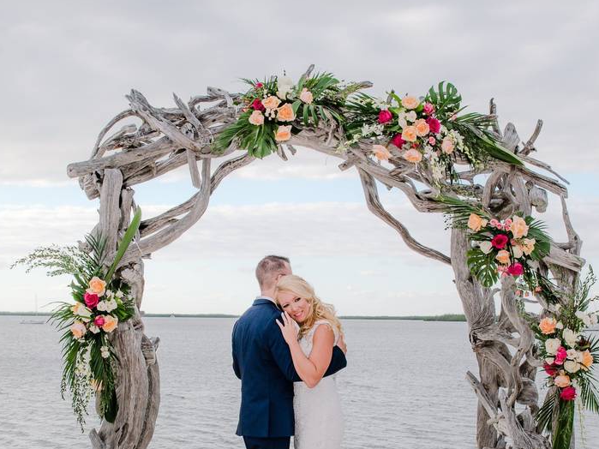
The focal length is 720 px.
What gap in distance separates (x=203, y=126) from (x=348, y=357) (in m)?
33.0

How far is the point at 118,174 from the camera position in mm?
4015

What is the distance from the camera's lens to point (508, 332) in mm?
4246

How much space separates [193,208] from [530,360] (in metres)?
2.10

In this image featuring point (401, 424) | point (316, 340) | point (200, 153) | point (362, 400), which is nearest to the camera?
point (316, 340)

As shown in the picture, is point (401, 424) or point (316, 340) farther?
point (401, 424)

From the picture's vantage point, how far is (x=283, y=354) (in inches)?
135

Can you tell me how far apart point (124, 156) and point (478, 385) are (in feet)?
8.16

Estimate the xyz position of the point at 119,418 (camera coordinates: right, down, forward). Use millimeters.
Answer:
(-1000, 1078, 3951)

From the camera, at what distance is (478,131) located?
4.04 meters

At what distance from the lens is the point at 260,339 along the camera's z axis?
350 cm

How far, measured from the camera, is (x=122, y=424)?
13.0 ft

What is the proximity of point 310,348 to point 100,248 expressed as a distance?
131 cm

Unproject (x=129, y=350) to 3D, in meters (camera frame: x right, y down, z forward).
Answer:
(-0.93, 0.69, 3.93)

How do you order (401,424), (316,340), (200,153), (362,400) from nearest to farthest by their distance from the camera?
(316,340)
(200,153)
(401,424)
(362,400)

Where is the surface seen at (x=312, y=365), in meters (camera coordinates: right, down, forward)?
(0.06, 0.66, 3.36)

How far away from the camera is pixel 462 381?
971 inches

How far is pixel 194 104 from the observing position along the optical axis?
4065 millimetres

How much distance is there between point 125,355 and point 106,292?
0.39m

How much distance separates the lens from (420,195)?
4093mm

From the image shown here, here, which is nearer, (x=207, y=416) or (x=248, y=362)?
(x=248, y=362)

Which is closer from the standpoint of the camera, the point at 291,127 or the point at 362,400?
the point at 291,127

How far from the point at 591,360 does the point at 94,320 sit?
263 cm
